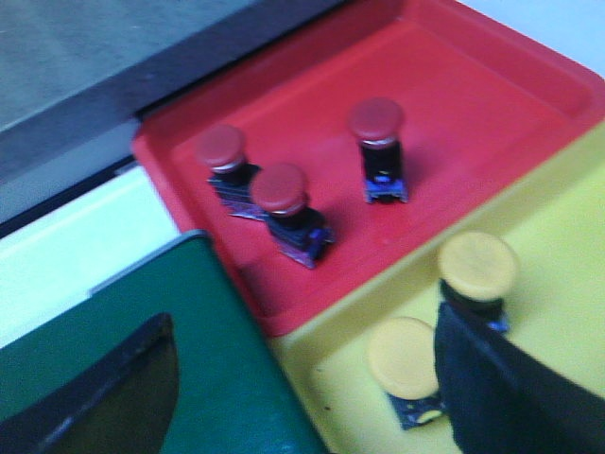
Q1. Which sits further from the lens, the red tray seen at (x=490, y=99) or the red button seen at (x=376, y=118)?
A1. the red tray

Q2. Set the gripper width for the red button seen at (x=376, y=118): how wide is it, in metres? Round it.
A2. 0.03 m

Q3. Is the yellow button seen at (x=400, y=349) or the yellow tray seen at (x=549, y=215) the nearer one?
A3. the yellow button

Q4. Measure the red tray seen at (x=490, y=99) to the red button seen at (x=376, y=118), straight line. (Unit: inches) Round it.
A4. 6 in

